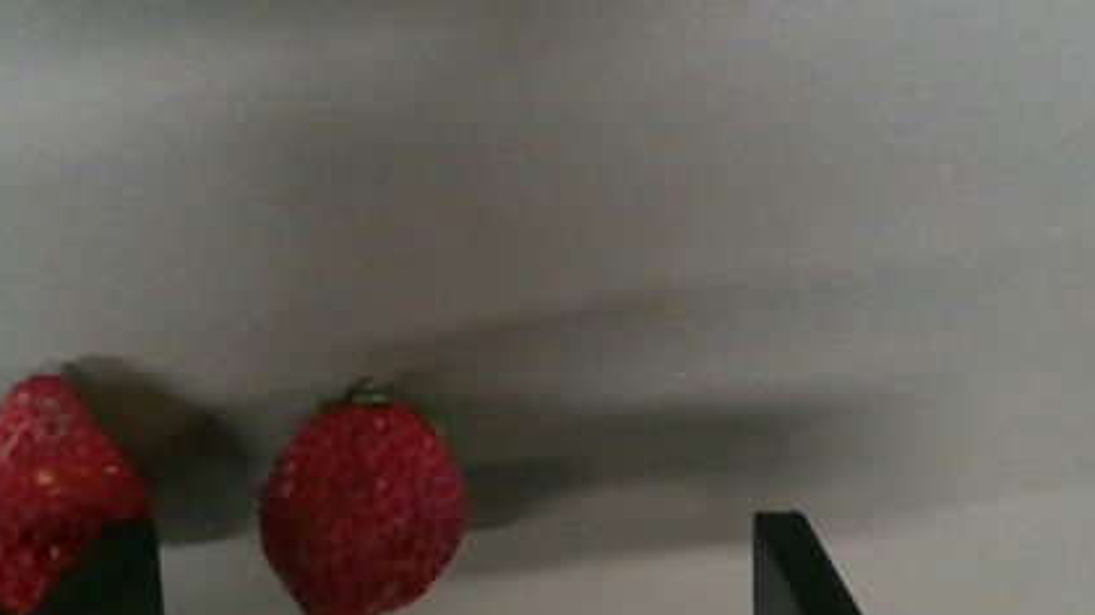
How wide do my fingers need to spread to hold the small red strawberry seen at (366, 496)?
1. 3.1 centimeters
2. 16.3 centimeters
3. 5.4 centimeters
4. 9.4 centimeters
Answer: 1
How far into the scene is the small red strawberry seen at (366, 496), counting from the camera?
1. 27.4 centimeters
2. 15.4 centimeters
Answer: 2
